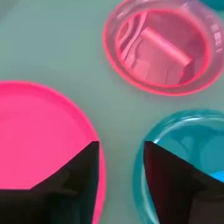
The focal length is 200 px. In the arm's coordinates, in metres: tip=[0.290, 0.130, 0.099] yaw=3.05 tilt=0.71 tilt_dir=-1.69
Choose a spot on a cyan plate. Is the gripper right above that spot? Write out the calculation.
Cyan plate: pixel (206, 146)
Going straight down, the gripper lands at: (109, 168)
Error right in the image ≈ 0.103 m
Error up in the image ≈ 0.022 m
Image right, in the arm's axes = (cos(yaw), sin(yaw)) = (cos(3.05), sin(3.05)) = (-0.996, 0.091)
Image up, in the arm's axes = (-sin(yaw), cos(yaw)) = (-0.091, -0.996)
Move = error right × image right + error up × image up = 0.103 × (-0.996, 0.091) + 0.022 × (-0.091, -0.996) = (-0.105, -0.013) m
New position = tip + move = (0.290, 0.130) + (-0.105, -0.013) = (0.185, 0.117) m
Distance to move = √((-0.105)² + (-0.013)²) = 0.106 m
Lined up (within 0.02 m)? 0.106 ≥ 0.02, so no
